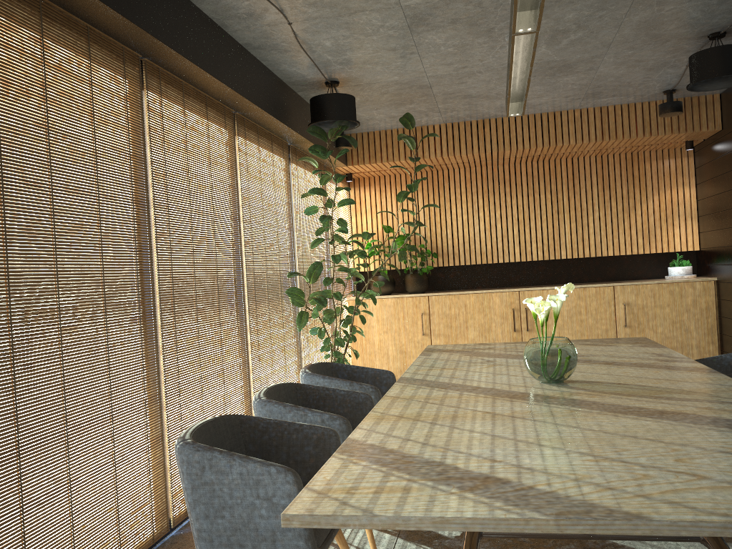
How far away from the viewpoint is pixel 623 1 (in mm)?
4694

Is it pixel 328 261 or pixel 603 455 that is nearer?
pixel 603 455

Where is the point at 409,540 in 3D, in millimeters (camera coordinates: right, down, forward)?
(260, 1578, 3756)

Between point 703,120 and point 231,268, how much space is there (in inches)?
234

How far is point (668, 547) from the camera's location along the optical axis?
11.4ft

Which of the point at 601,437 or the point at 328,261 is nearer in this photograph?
the point at 601,437

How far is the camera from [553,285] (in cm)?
894

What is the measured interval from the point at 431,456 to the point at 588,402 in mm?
1081

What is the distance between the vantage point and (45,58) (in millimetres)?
3161

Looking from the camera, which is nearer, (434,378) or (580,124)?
(434,378)

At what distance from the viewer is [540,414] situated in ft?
9.13

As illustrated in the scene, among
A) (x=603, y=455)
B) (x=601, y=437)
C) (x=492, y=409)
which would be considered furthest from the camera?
(x=492, y=409)

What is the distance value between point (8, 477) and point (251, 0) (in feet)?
10.6

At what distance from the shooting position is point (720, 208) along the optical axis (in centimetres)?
782

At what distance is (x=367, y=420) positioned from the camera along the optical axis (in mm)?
2877

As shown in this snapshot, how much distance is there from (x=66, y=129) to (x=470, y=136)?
5.79m

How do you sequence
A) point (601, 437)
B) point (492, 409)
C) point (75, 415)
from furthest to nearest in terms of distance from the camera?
point (75, 415) → point (492, 409) → point (601, 437)

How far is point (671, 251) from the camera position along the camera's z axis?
28.8ft

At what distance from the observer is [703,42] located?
5727mm

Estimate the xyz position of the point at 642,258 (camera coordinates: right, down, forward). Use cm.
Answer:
(395, -23, 906)

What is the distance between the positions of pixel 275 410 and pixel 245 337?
6.56 feet

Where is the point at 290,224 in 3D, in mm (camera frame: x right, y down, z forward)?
(-811, -534, 6814)

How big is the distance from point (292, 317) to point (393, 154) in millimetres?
2873
